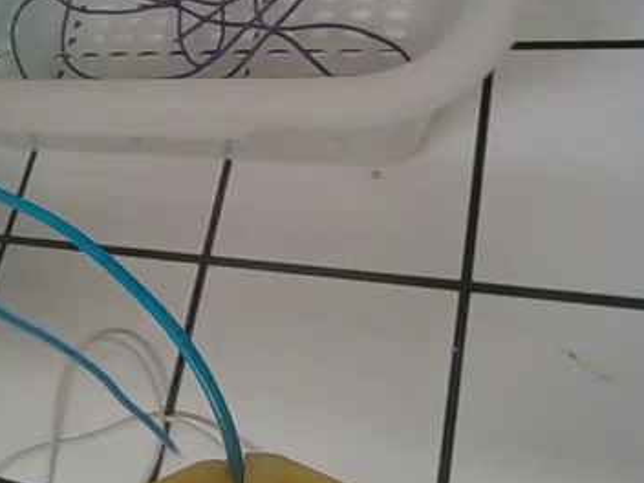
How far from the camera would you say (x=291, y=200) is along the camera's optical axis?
0.946ft

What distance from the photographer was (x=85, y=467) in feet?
0.867

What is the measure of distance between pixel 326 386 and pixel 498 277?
0.232ft

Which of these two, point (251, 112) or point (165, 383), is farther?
point (165, 383)

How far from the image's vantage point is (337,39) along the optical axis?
1.005 feet

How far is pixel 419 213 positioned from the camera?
27.5cm

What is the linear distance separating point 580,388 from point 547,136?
9.2 centimetres

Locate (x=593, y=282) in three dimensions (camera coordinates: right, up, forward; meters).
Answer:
(0.089, -0.014, 0.253)

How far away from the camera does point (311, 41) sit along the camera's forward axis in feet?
1.012

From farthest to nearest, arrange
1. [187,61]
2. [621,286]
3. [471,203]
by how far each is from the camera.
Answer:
[187,61], [471,203], [621,286]

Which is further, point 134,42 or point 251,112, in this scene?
point 134,42

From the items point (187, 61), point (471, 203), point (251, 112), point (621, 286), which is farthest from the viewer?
point (187, 61)

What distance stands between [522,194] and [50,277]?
192mm

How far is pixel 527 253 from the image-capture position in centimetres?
26.1

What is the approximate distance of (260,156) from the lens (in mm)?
288

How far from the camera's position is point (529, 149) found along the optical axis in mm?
276

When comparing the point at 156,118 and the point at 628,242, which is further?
the point at 628,242

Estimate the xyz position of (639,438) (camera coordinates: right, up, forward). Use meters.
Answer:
(0.095, -0.060, 0.233)

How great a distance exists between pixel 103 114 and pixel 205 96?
31 mm

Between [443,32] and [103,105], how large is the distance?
0.300 ft

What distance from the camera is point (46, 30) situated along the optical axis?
34.1 centimetres

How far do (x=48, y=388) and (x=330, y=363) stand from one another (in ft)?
0.377

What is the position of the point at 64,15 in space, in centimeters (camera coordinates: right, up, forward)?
(-12.8, 11.3, 34.5)
